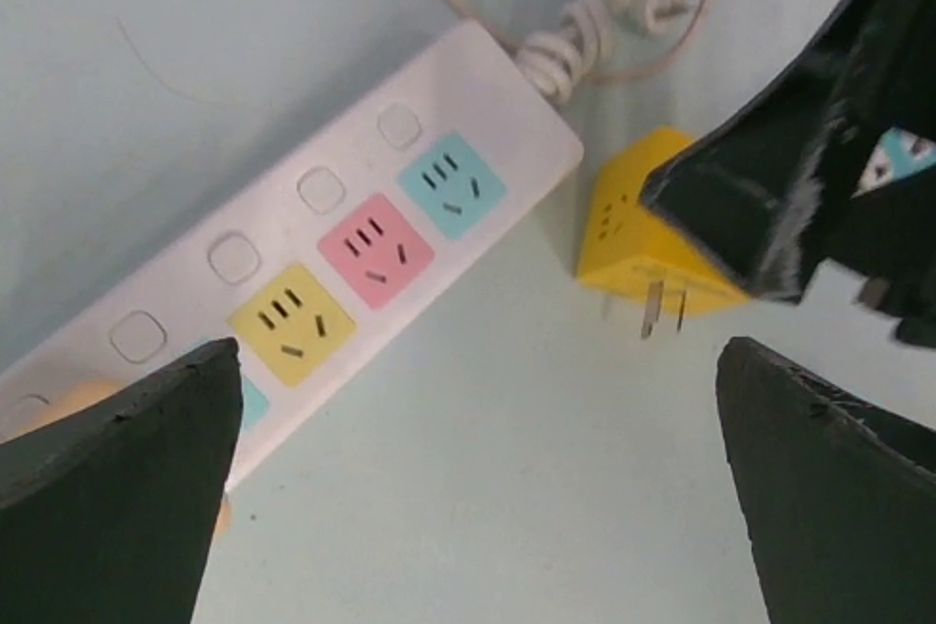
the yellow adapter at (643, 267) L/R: Right
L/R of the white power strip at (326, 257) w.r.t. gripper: Left
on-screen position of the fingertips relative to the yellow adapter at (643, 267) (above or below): Below
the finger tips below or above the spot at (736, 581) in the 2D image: Above
